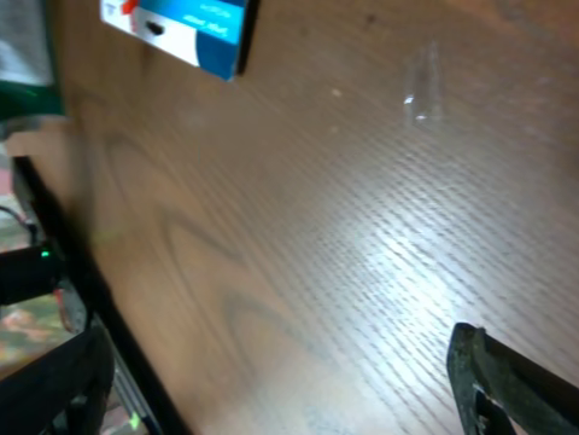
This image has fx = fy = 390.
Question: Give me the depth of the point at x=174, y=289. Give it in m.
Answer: 0.33 metres.

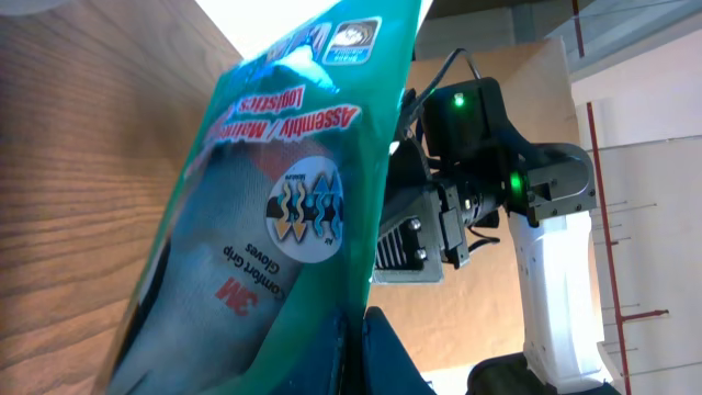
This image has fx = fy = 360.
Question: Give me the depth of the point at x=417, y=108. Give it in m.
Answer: 0.29 metres.

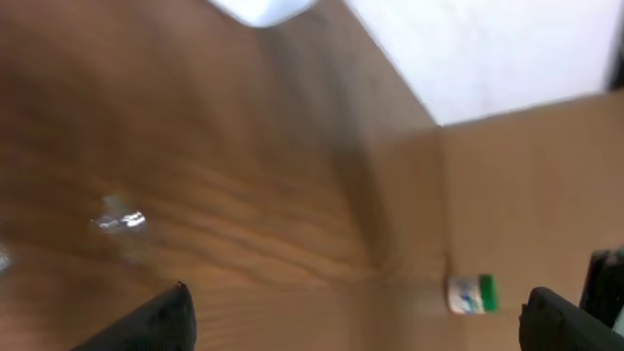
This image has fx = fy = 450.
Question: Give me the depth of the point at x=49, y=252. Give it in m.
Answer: 0.20 metres.

